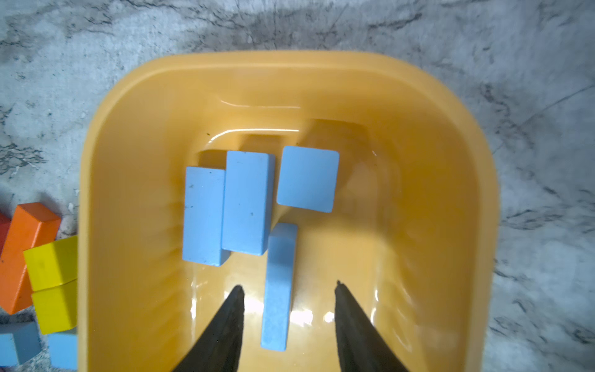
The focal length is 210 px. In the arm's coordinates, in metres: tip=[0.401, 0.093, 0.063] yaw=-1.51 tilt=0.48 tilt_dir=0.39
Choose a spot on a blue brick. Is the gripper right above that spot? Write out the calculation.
Blue brick: pixel (284, 234)
Where the gripper would land: (302, 260)
Error right in the picture ≈ -0.009 m
Error up in the picture ≈ 0.022 m
Picture right, in the arm's axes = (cos(yaw), sin(yaw)) = (cos(-1.51), sin(-1.51)) = (0.061, -0.998)
Picture up, in the arm's axes = (-sin(yaw), cos(yaw)) = (0.998, 0.061)
Move = error right · picture right + error up · picture up = -0.009 · (0.061, -0.998) + 0.022 · (0.998, 0.061) = (0.021, 0.010) m
Target = tip + move = (0.401, 0.093) + (0.021, 0.010) = (0.422, 0.103) m
Distance to move = √(0.021² + 0.010²) = 0.023 m
Lined up (within 0.02 m)? 0.023 ≥ 0.02, so no
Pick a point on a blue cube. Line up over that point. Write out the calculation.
Blue cube: pixel (308, 166)
Where the gripper would land: (302, 260)
Error right in the picture ≈ 0.006 m
Error up in the picture ≈ 0.058 m
Picture right, in the arm's axes = (cos(yaw), sin(yaw)) = (cos(-1.51), sin(-1.51)) = (0.061, -0.998)
Picture up, in the arm's axes = (-sin(yaw), cos(yaw)) = (0.998, 0.061)
Move = error right · picture right + error up · picture up = 0.006 · (0.061, -0.998) + 0.058 · (0.998, 0.061) = (0.058, -0.002) m
Target = tip + move = (0.401, 0.093) + (0.058, -0.002) = (0.459, 0.091) m
Distance to move = √(0.058² + (-0.002)²) = 0.058 m
Lined up before moving (within 0.02 m)? 0.058 ≥ 0.02, so no
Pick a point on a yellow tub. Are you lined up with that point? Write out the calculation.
Yellow tub: pixel (403, 241)
Where the gripper would land: (302, 260)
Error right in the picture ≈ 0.058 m
Error up in the picture ≈ 0.018 m
Picture right, in the arm's axes = (cos(yaw), sin(yaw)) = (cos(-1.51), sin(-1.51)) = (0.061, -0.998)
Picture up, in the arm's axes = (-sin(yaw), cos(yaw)) = (0.998, 0.061)
Move = error right · picture right + error up · picture up = 0.058 · (0.061, -0.998) + 0.018 · (0.998, 0.061) = (0.022, -0.057) m
Target = tip + move = (0.401, 0.093) + (0.022, -0.057) = (0.423, 0.036) m
Distance to move = √(0.022² + (-0.057)²) = 0.061 m
Lined up (within 0.02 m)? 0.061 ≥ 0.02, so no
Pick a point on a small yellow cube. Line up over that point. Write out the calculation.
Small yellow cube: pixel (50, 260)
Where the gripper would land: (302, 260)
Error right in the picture ≈ -0.182 m
Error up in the picture ≈ -0.006 m
Picture right, in the arm's axes = (cos(yaw), sin(yaw)) = (cos(-1.51), sin(-1.51)) = (0.061, -0.998)
Picture up, in the arm's axes = (-sin(yaw), cos(yaw)) = (0.998, 0.061)
Move = error right · picture right + error up · picture up = -0.182 · (0.061, -0.998) + (-0.006) · (0.998, 0.061) = (-0.017, 0.181) m
Target = tip + move = (0.401, 0.093) + (-0.017, 0.181) = (0.384, 0.274) m
Distance to move = √((-0.017)² + 0.181²) = 0.182 m
Lined up before moving (within 0.02 m)? 0.182 ≥ 0.02, so no
